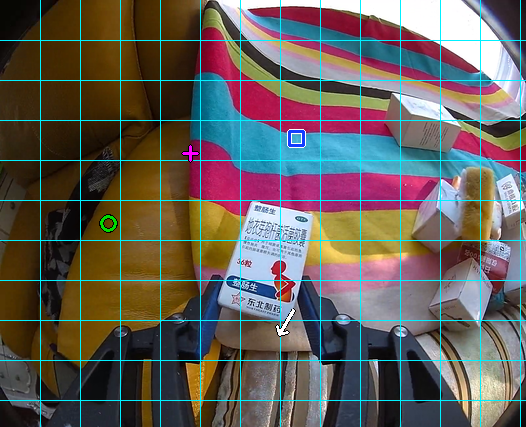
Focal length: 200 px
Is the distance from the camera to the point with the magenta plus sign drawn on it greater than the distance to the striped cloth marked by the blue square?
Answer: No
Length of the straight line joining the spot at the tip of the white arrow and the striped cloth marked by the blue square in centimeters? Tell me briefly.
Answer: Just about 19.2 centimetres.
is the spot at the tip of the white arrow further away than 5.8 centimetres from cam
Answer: Yes
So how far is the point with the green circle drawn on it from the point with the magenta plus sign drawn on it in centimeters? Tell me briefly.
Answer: About 11.2 centimetres.
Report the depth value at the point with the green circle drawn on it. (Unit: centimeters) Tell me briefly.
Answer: Estimated at 15.9 centimetres.
